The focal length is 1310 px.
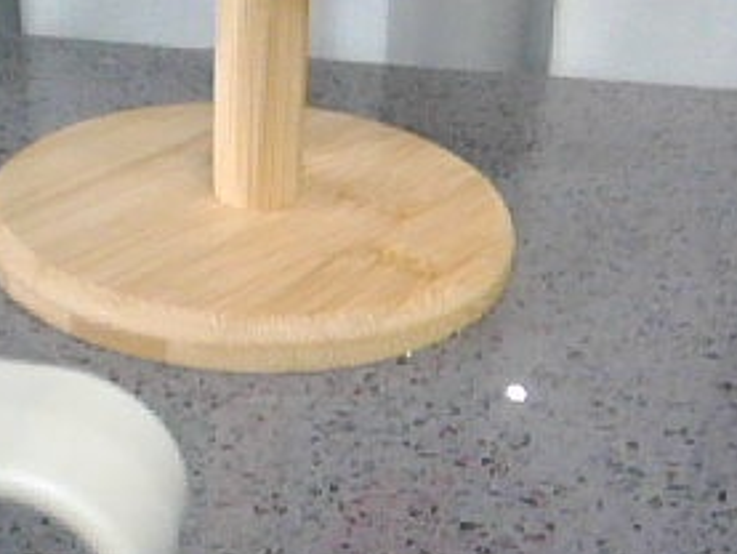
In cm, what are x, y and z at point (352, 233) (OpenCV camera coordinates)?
(-0.4, -1.1, 32.2)

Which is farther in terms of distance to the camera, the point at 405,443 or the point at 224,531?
the point at 405,443

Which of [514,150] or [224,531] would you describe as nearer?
[224,531]

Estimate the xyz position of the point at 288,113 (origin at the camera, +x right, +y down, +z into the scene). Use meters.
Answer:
(-0.019, -0.040, 0.325)

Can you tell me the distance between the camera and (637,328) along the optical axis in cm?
31.3

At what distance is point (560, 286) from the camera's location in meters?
0.330

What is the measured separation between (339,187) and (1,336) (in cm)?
9.8

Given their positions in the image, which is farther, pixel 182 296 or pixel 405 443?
pixel 182 296

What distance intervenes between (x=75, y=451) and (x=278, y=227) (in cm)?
20.8

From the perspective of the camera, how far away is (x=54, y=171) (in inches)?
13.41

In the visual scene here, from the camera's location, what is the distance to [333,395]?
27.8cm

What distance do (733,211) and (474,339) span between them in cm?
11.5

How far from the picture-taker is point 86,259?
301 millimetres

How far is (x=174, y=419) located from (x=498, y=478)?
0.067m

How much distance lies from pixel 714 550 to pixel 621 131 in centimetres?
20.9

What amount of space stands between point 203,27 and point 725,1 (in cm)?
18.0

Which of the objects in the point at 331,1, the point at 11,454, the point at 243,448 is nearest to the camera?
the point at 11,454

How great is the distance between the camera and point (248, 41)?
31.4 centimetres

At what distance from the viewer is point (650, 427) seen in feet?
0.904

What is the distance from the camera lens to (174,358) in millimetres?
284

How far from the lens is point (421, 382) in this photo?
285 millimetres

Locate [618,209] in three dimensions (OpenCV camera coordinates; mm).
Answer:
(71, -19, 373)

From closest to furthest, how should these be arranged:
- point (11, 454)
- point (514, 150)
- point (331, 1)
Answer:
point (11, 454) → point (514, 150) → point (331, 1)
